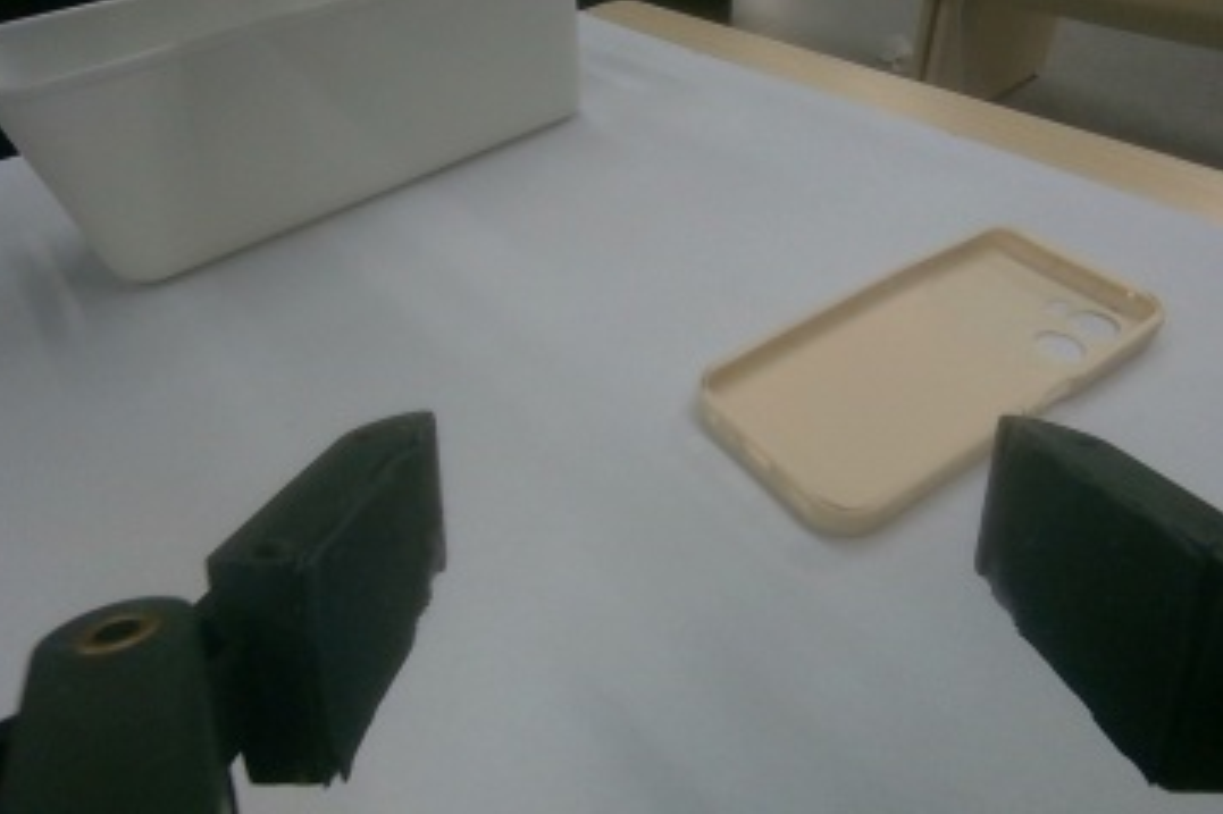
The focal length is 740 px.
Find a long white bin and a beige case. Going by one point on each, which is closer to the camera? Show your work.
Long white bin: at (209, 117), depth ≈ 31.4 cm
Beige case: at (856, 407), depth ≈ 25.9 cm
Depths: 25.9 < 31.4
Answer: beige case
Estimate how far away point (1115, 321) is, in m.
0.283
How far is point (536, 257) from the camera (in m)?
0.338
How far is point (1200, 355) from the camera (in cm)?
26.8
